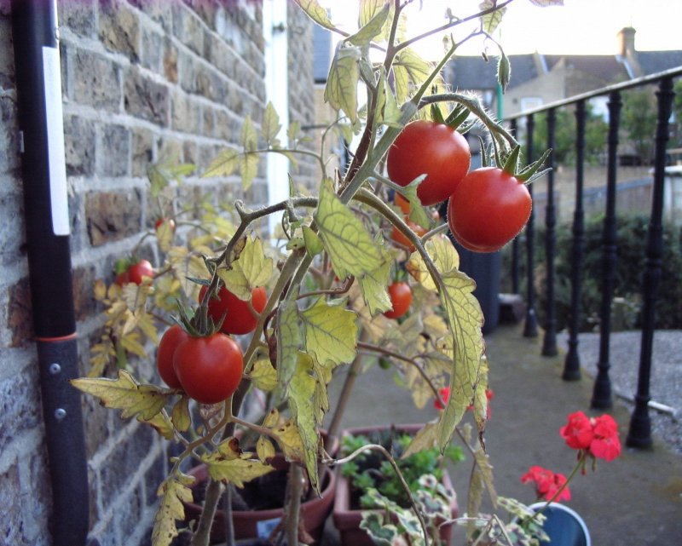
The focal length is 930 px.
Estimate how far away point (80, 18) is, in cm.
66.5
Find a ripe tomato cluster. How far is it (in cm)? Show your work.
Pixel: (465, 190)
Edges: (396, 139), (516, 234)
Apparent span = √((516 − 396)² + (234 − 139)²) = 153 px
Real span ≈ 7.0 cm
Distance from the camera = focal length × real span ÷ apparent span = 930 × 7.0 ÷ 153 = 42.5 cm
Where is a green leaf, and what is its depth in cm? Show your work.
Pixel: (460, 349)
Edges: (443, 448), (464, 274)
Apparent span = √((464 − 443)² + (448 − 274)²) = 175 px
Real span ≈ 7.9 cm
Distance from the camera = focal length × real span ÷ apparent span = 930 × 7.9 ÷ 175 = 42.0 cm
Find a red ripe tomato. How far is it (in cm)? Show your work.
Pixel: (429, 159)
Edges: (395, 140), (463, 177)
Apparent span = √((463 − 395)² + (177 − 140)²) = 77 px
Real span ≈ 3.6 cm
Distance from the camera = focal length × real span ÷ apparent span = 930 × 3.6 ÷ 77 = 43.5 cm
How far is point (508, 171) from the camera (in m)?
0.420
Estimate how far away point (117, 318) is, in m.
0.679
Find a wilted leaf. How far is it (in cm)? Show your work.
Pixel: (125, 394)
Edges: (71, 382), (164, 404)
Apparent span = √((164 − 71)² + (404 − 382)²) = 96 px
Real span ≈ 4.9 cm
Distance from the camera = focal length × real span ÷ apparent span = 930 × 4.9 ÷ 96 = 47.5 cm
